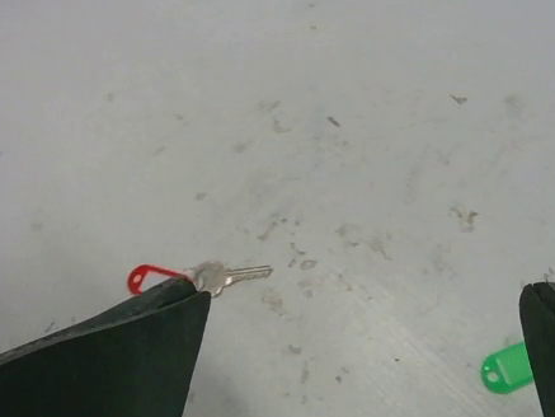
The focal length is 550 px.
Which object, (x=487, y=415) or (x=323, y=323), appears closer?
(x=487, y=415)

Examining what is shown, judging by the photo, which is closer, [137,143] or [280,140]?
[280,140]

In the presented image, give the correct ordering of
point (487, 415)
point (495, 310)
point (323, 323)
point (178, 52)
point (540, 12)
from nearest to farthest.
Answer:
point (487, 415)
point (495, 310)
point (323, 323)
point (540, 12)
point (178, 52)

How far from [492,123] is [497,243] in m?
0.091

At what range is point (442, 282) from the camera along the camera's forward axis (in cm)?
32.7

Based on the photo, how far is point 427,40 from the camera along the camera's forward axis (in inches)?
16.48

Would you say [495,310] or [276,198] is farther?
[276,198]

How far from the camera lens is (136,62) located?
496mm

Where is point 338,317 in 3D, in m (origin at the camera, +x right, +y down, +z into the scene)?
(0.038, 0.067, 0.338)

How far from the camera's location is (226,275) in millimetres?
374

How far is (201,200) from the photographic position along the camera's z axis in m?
0.409

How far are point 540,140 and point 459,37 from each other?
0.363 feet

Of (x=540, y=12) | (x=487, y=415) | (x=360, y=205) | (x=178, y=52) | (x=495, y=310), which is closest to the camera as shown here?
(x=487, y=415)

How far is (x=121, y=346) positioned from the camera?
0.104 meters

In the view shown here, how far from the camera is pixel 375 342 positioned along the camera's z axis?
1.062 ft

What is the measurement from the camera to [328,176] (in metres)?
0.387

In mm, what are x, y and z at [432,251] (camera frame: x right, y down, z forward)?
(98, 27, 339)

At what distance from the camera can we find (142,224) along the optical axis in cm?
41.5

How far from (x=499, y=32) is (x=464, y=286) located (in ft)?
0.679

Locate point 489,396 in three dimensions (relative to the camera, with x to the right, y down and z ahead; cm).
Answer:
(11.7, 10.4, 28.9)

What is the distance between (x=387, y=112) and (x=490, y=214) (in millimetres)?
110

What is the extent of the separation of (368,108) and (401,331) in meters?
0.169

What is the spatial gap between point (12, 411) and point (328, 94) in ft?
1.217
